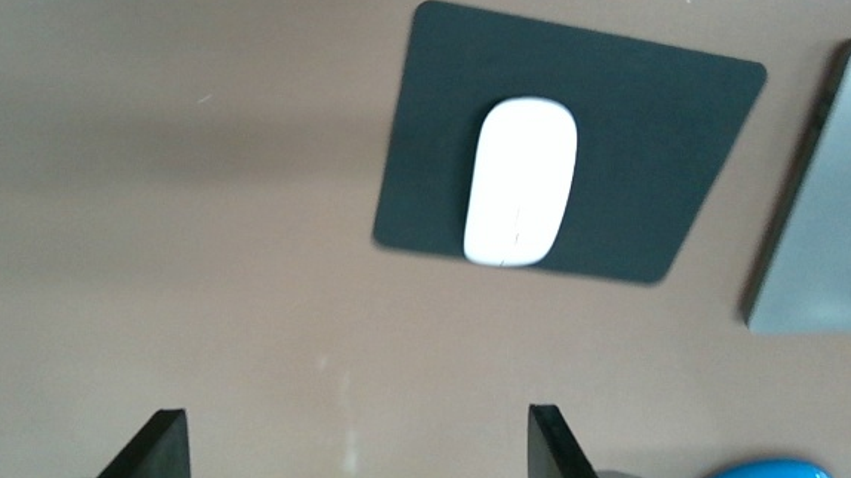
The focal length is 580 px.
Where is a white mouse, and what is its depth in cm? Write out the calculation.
Position in the image: (527, 155)
Endpoints: (474, 175), (569, 190)
Apparent span = √((569 − 474)² + (190 − 175)²) = 96 px
True span ≈ 5.7 cm
Distance from the camera = focal length × true span ÷ apparent span = 580 × 5.7 ÷ 96 = 34.4 cm
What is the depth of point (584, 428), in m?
0.478
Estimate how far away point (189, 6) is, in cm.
30.3
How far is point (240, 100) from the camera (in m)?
0.329
